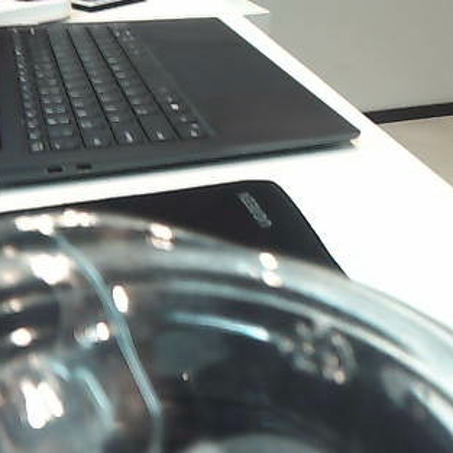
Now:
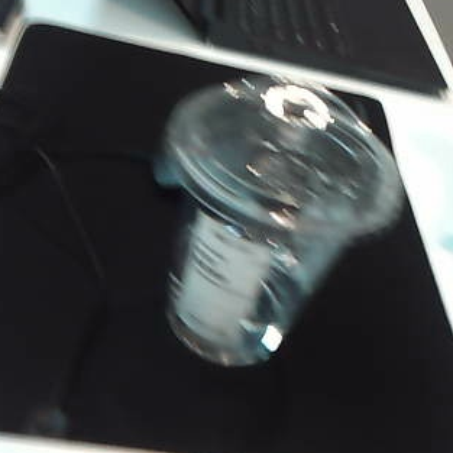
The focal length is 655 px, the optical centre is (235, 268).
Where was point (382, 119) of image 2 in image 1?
[285, 202]
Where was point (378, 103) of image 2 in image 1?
[269, 182]
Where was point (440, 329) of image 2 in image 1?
out of view
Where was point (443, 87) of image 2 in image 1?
[353, 133]
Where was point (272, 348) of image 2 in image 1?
out of view
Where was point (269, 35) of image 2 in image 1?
[79, 145]
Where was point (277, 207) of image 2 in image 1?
out of view
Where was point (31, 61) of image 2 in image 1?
out of view
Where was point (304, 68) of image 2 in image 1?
[147, 174]
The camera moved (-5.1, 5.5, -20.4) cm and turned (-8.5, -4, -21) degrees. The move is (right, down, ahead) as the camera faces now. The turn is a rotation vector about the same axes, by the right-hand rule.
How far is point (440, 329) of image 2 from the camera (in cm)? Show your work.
In image 1: out of view, so can't triangulate
Depth by eye ≈ 36.5 cm
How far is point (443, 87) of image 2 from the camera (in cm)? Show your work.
In image 1: (353, 133)
Lens distortion: small
With the camera's turn undone = (353, 133) rotated by (8.5, 4, 21) degrees = (467, 90)
Disparity in x = 467 − 443 = 24 px
Pixels from centre = 467 − 235 = 232 px
Depth = (focal length × move right − pixels from centre × move ahead) / disparity = (655 × (-5.1) − 232 × (-20.4)) / 24 = (-3340.5 − (-4732.8)) / 24 = 1392.3 / 24 = 58.0 cm
